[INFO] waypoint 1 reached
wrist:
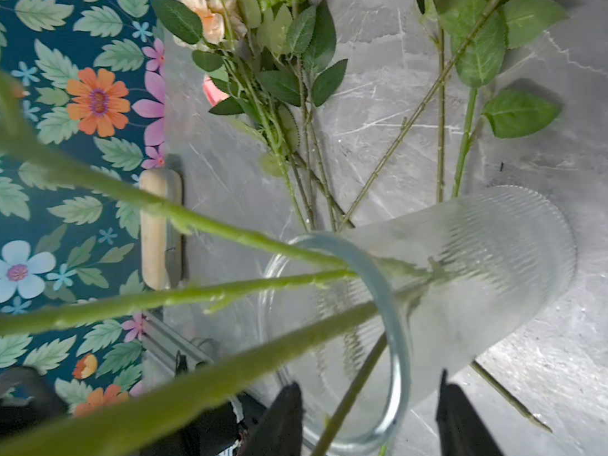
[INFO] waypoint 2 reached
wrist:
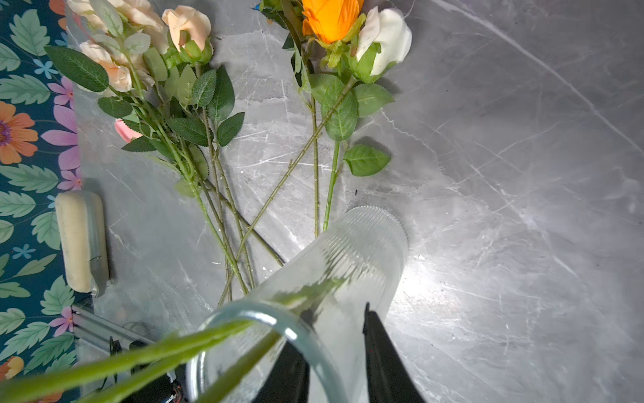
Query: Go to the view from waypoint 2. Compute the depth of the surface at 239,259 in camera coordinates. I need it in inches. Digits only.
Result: 13.3
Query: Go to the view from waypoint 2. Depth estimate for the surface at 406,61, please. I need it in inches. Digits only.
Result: 9.2
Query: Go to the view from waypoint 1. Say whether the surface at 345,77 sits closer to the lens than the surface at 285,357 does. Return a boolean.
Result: False
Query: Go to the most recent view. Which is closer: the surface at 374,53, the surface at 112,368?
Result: surface at 112,368
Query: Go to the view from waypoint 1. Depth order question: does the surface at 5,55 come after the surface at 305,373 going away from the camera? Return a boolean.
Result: True
